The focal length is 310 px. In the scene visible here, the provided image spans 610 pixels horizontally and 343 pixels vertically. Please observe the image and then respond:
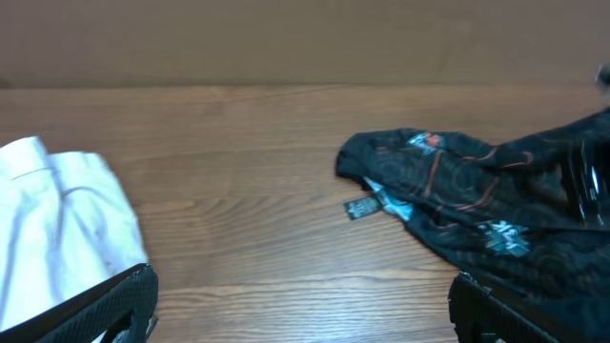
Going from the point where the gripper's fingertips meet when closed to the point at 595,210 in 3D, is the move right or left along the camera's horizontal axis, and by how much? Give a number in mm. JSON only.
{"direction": "right", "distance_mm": 228}

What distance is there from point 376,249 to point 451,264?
0.327ft

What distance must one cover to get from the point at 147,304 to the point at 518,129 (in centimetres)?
67.3

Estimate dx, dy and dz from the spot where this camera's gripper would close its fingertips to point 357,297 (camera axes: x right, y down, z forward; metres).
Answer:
(0.064, 0.118, 0.278)

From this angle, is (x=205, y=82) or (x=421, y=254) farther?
(x=205, y=82)

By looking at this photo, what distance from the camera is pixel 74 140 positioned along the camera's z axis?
1.597ft

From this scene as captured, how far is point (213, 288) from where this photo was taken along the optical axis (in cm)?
36.7

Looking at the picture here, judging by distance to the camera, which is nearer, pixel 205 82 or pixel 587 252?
pixel 587 252

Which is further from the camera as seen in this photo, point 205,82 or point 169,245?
point 205,82

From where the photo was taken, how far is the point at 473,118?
0.587m

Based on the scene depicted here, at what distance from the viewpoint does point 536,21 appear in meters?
0.549

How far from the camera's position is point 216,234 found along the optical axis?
40.8 cm

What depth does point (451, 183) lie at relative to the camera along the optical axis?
466 mm

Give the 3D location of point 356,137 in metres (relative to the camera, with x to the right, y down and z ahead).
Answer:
(0.084, -0.057, 0.509)

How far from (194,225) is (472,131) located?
499 mm

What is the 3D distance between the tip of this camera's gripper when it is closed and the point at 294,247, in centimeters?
31.8

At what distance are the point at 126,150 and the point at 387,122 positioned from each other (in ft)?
1.447

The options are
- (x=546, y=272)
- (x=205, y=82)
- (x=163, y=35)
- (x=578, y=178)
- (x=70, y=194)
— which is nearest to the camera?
(x=578, y=178)

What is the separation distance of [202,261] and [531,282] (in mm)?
416

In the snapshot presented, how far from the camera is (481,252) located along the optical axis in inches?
16.15

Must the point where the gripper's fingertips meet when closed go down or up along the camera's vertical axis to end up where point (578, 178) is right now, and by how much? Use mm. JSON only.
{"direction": "up", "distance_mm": 29}

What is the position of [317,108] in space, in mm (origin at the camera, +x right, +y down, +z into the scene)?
(22, -119, 573)

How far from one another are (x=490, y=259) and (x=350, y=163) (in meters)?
0.230

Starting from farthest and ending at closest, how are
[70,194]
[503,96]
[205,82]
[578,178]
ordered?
[503,96], [205,82], [70,194], [578,178]

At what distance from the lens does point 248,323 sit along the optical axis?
13.66 inches

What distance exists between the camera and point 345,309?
14.32 inches

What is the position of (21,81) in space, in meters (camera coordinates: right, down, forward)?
(-0.511, -0.164, 0.550)
